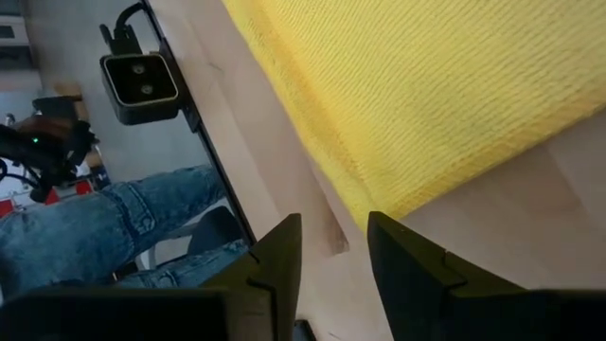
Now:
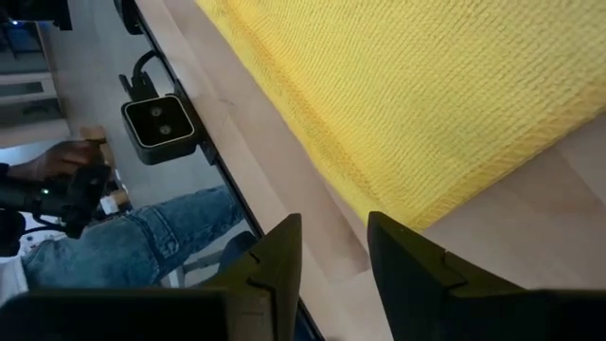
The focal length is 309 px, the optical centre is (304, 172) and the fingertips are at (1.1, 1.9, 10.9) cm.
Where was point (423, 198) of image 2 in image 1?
[407, 183]
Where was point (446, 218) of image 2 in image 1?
[428, 205]
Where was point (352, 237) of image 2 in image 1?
[331, 217]
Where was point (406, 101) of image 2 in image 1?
[404, 83]
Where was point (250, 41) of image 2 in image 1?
[247, 3]
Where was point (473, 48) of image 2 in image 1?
[479, 34]
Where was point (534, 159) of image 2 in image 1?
[524, 153]
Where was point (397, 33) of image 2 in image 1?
[402, 10]
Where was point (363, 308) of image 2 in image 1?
[334, 289]
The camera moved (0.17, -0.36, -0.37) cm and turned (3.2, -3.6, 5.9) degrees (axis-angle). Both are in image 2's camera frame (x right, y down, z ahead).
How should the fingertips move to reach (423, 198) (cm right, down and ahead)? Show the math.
In image 1: (407, 183)
Lens distortion: small
With the camera's turn undone = (407, 183) rotated by (-3.2, 3.6, -5.9) degrees = (431, 189)
Disparity in y = 189 - 198 = -9 px, too small to triangulate
Depth ~ 12.1 cm
Right of the camera = (x - centre x) * depth / focal length = (423 - 304) * 12.1 / 309 = 4.7 cm
Down from the camera = (y - centre y) * depth / focal length = (198 - 172) * 12.1 / 309 = 1.0 cm
From the fingertips = (right, down, depth) - fingertips = (4.7, 1.0, 12.1) - (1.1, 1.9, 10.9) = (3.6, -0.9, 1.2) cm
Between the fingers? maybe
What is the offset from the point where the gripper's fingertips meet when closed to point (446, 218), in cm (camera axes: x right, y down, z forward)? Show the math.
In image 1: (428, 205)
Lens distortion: small, but the shift is too small to rely on once the turn is undone
Depth ~ 11.9 cm
Right of the camera = (x - centre x) * depth / focal length = (446 - 304) * 11.9 / 309 = 5.5 cm
Down from the camera = (y - centre y) * depth / focal length = (218 - 172) * 11.9 / 309 = 1.8 cm
From the fingertips = (right, down, depth) - fingertips = (5.5, 1.8, 11.9) - (1.1, 1.9, 10.9) = (4.4, -0.1, 1.0) cm
Between the fingers? maybe
